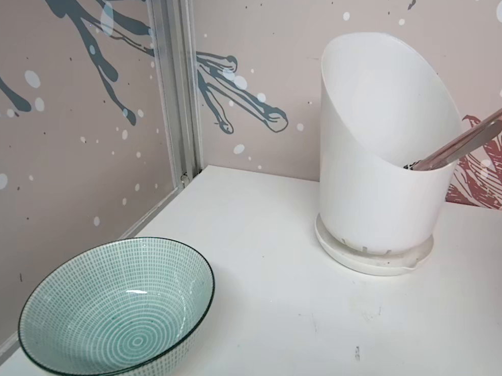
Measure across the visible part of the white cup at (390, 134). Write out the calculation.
True size ≈ 18.4 cm
Opposite edges: (389, 253), (392, 37)
Size in the image = sqrt((392 - 389)^2 + (253 - 37)^2) = 216 px
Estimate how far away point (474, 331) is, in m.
0.269
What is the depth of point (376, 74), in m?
0.319
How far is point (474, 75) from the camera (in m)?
0.415
